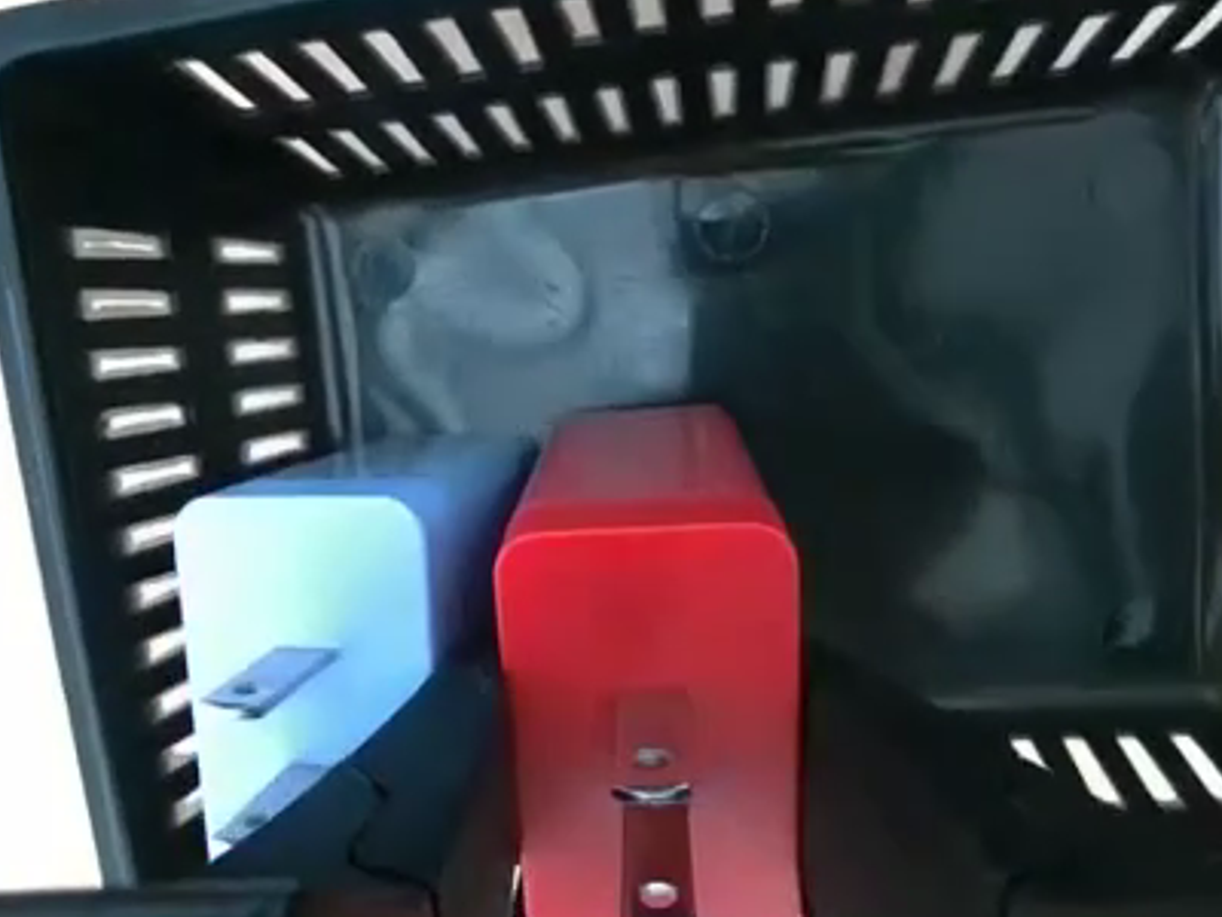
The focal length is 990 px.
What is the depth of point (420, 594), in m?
0.100
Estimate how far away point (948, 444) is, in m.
0.143
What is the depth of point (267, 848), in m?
0.062
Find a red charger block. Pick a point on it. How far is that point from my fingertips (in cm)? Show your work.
Where the fingertips would meet: at (641, 669), depth ≈ 11.0 cm
Red charger block: at (646, 573), depth ≈ 9.2 cm
Forward = object depth - fingertip depth = 9.2 - 11.0 = -1.8 cm
Right of the fingertips ≈ -0.1 cm
Down from the fingertips ≈ -1.2 cm
Distance = √(forward² + right² + down²) = √((-1.8)² + (-0.1)² + (-1.2)²) = 2.2 cm
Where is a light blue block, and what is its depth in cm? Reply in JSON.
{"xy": [334, 557], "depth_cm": 10.0}
